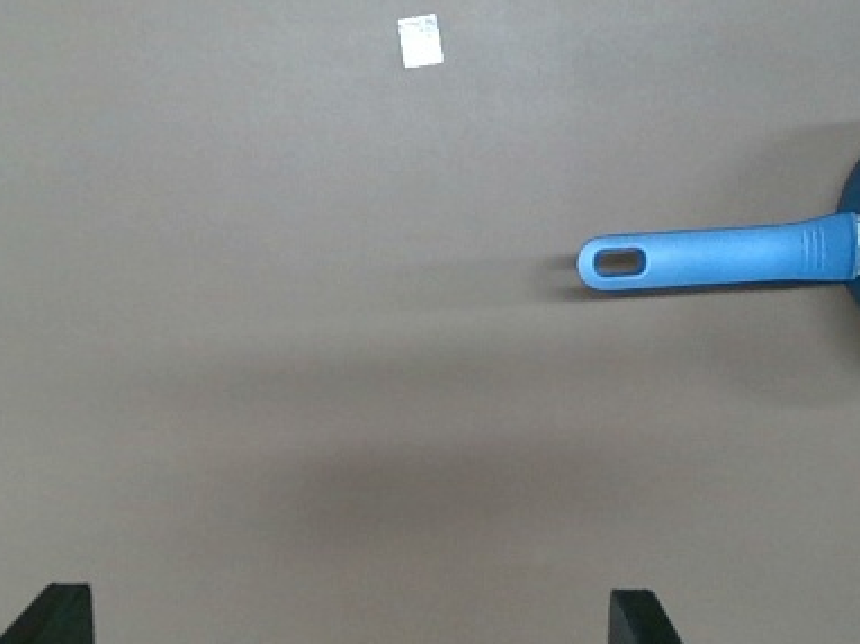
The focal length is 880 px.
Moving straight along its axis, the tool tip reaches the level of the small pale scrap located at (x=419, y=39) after 15.9 in.
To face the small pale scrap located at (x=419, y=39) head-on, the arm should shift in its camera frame up.
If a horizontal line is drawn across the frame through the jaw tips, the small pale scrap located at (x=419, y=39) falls above it.
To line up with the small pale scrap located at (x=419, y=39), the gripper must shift right.
